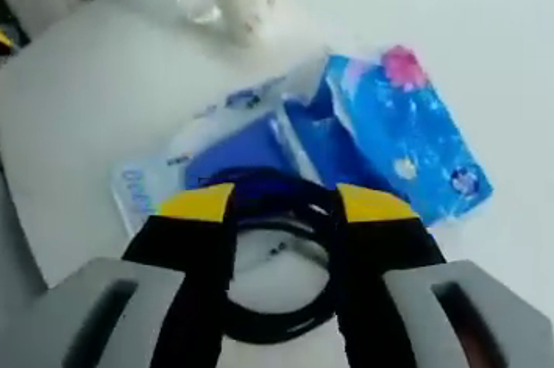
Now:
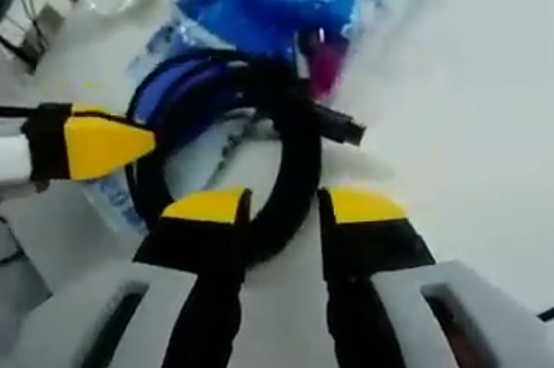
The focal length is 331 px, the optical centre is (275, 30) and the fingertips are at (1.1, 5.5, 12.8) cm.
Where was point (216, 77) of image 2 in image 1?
[292, 194]
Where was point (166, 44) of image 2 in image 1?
[246, 110]
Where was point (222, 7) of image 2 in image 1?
[324, 134]
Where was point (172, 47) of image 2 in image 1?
[255, 124]
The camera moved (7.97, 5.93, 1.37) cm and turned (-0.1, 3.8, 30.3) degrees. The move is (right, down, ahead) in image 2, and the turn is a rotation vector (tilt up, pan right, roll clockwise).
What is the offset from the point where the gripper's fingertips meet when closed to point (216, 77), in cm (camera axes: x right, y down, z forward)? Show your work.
Same point in image 1: (292, 194)
Lens distortion: too large to triangulate
Depth by eye ≈ 17.0 cm
Right of the camera = (x − centre x) × depth ÷ focal length = (216 − 275) × 17.0 ÷ 331 = -3.0 cm
Down from the camera = (y − centre y) × depth ÷ focal length = (77 − 30) × 17.0 ÷ 331 = 2.4 cm
Offset = (right, down, depth) − fingertips = (-3.0, 2.4, 17.0) − (1.1, 5.5, 12.8) = (-4.1, -3.1, 4.2) cm
Is that point where the fingertips would close? no
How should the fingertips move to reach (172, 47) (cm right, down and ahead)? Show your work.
Same point in image 1: (255, 124)
Lens distortion: small
Corrected for the turn = (255, 124) rotated by (0.1, -3.8, -30.3) degrees = (284, 126)
Parallax in x = 284 − 172 = 112 px
Pixels from centre = 284 − 275 = 9 px
Depth = (focal length × move right − pixels from centre × move ahead) ÷ parallax = (331 × 7.97 − 9 × 1.37) ÷ 112 = (2638.07 − 12.33) ÷ 112 = 2625.74 ÷ 112 = 23.4 cm
Right of the camera ≈ -7.6 cm
Down from the camera ≈ 1.3 cm
Offset = (right, down, depth) − fingertips = (-7.6, 1.3, 23.4) − (1.1, 5.5, 12.8) = (-8.7, -4.2, 10.6) cm
Is that point where the fingertips would close? no
